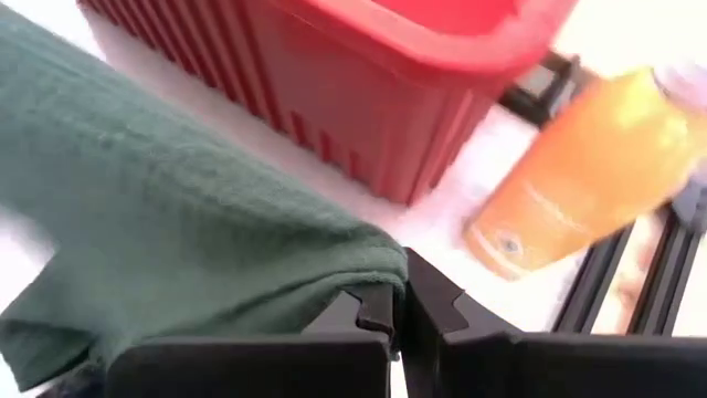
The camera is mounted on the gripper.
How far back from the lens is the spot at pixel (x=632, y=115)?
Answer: Close to 169mm.
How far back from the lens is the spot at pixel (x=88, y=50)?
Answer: Close to 406mm.
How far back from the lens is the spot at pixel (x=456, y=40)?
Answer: Close to 170mm.
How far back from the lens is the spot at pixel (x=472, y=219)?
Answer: Close to 326mm.
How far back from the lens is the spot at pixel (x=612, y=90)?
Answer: Close to 178mm.
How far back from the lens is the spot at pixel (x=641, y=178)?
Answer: Close to 174mm.
